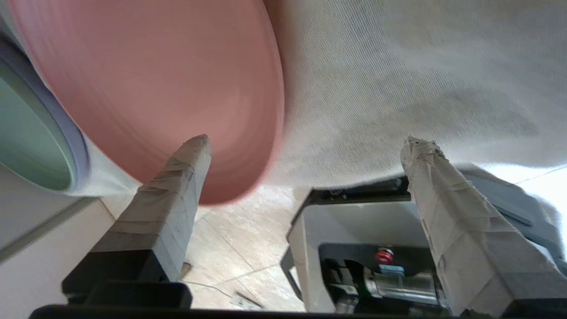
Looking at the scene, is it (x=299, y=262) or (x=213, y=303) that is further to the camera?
(x=213, y=303)

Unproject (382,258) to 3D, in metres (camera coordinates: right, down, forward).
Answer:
(0.171, 0.170, 0.498)

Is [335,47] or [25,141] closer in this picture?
[335,47]

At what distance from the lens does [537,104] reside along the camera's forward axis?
11.6cm

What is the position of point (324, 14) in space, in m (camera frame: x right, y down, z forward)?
(0.018, -0.066, 0.126)

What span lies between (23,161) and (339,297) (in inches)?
22.44

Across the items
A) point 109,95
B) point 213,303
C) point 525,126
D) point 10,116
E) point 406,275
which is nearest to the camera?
point 525,126

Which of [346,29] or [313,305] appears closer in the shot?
[346,29]

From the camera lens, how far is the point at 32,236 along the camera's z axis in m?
0.40

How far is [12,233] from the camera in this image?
0.39m

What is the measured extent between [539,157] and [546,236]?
0.36 metres

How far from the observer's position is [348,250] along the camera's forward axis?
532mm

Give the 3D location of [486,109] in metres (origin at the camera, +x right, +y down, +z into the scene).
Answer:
(0.090, -0.023, 0.125)

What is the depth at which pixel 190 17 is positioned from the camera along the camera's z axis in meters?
0.15

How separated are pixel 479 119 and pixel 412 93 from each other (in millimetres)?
32

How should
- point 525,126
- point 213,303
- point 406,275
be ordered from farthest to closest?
point 213,303 > point 406,275 > point 525,126

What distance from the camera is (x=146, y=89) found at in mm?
189

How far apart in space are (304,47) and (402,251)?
1.419ft

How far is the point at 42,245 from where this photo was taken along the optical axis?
1.355 ft

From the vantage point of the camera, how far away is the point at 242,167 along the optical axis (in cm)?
18.5

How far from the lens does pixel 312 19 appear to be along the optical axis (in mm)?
129

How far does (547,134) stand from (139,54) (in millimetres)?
218

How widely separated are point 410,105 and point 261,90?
77 mm
